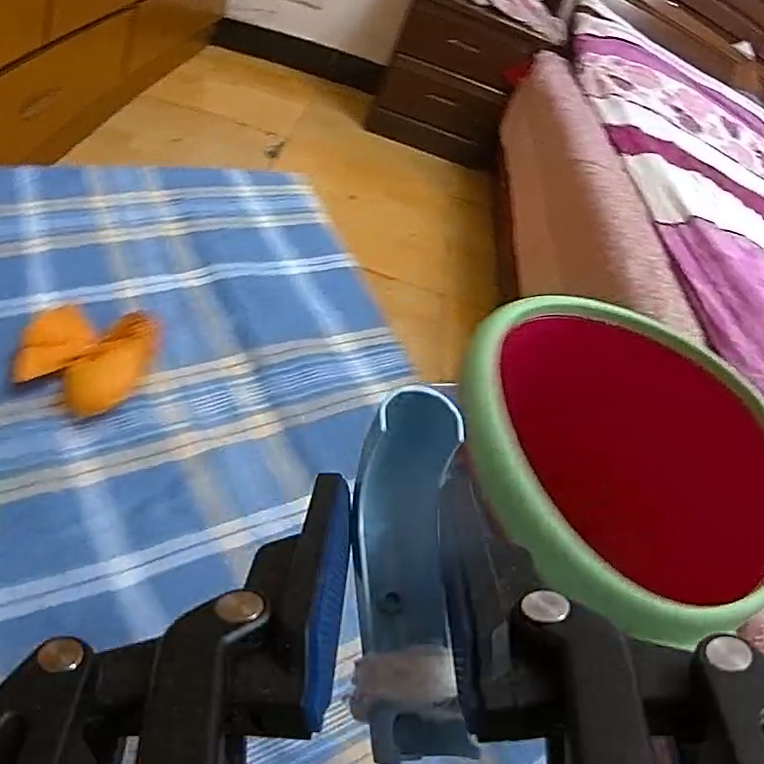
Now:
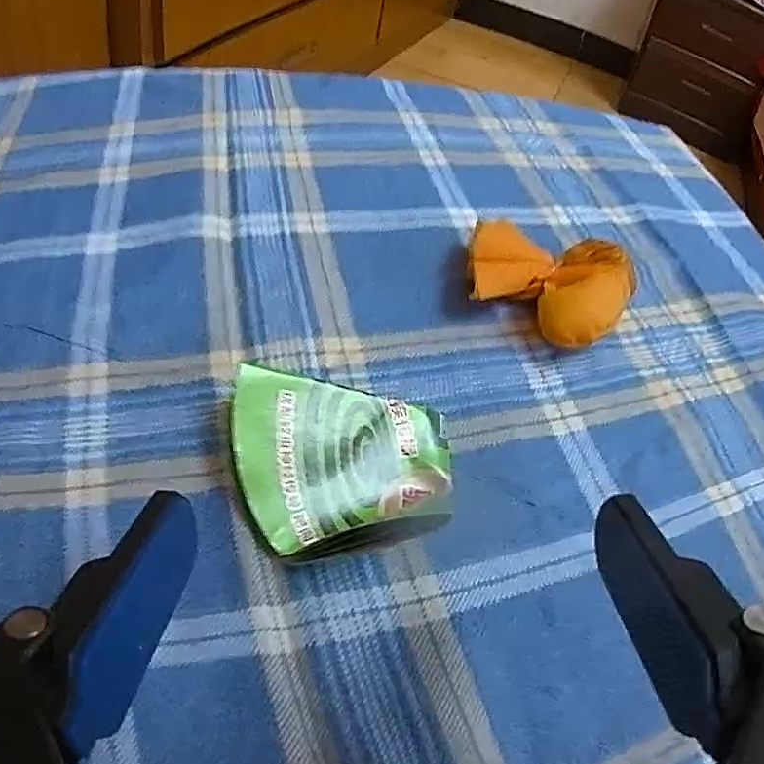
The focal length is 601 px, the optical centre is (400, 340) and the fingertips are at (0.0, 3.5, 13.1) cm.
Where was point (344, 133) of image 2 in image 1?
out of view
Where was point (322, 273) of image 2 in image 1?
out of view
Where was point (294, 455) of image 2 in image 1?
out of view
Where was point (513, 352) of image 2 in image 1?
[56, 419]
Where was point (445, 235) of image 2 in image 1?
[24, 321]
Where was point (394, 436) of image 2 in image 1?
out of view
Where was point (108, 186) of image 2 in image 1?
out of view
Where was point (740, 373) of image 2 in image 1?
[276, 418]
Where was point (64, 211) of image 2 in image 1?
out of view
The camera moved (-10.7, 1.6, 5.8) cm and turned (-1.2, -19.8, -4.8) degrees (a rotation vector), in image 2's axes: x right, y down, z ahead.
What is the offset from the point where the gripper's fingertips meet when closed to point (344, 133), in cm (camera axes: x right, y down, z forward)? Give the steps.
Match in image 1: out of view, so can't triangulate
Depth ≈ 28.8 cm
Right of the camera ≈ -2.8 cm
Down from the camera ≈ -10.3 cm
Offset = (right, down, depth) - fingertips = (-2.8, -10.3, 28.8) - (0.0, 3.5, 13.1) = (-2.8, -13.8, 15.7) cm
Between the fingers? no
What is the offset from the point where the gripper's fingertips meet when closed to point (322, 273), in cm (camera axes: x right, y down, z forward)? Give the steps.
Match in image 1: out of view, so can't triangulate
Depth ≈ 21.9 cm
Right of the camera = (x - centre x) × depth / focal length = (322 - 400) × 21.9 / 601 = -2.8 cm
Down from the camera = (y - centre y) × depth / focal length = (273 - 340) × 21.9 / 601 = -2.4 cm
Offset = (right, down, depth) - fingertips = (-2.8, -2.4, 21.9) - (0.0, 3.5, 13.1) = (-2.8, -5.9, 8.8) cm
Between the fingers? no
